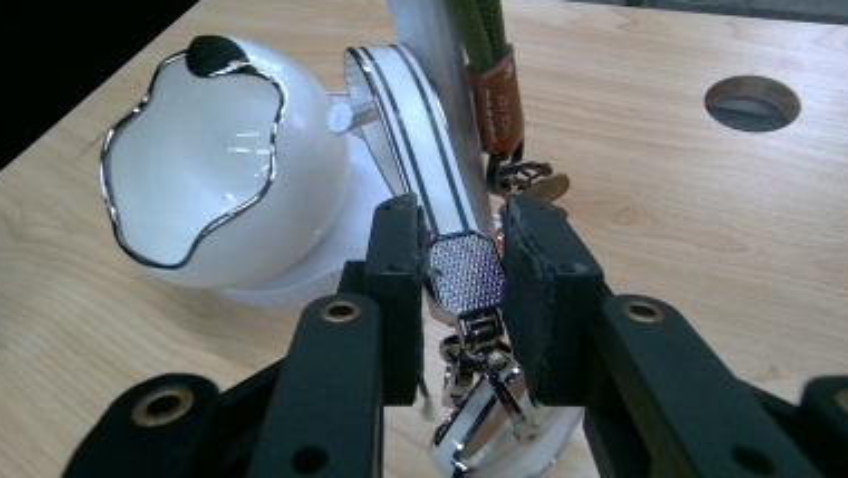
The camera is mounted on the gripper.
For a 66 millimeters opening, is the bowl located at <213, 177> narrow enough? no
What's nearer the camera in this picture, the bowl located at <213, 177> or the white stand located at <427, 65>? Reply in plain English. Between the bowl located at <213, 177> and the white stand located at <427, 65>, the one more in the foreground is the white stand.
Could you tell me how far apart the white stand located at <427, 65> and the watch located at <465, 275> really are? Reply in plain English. The Euclidean distance from the white stand located at <427, 65> to the watch located at <465, 275> measures 70 millimeters.
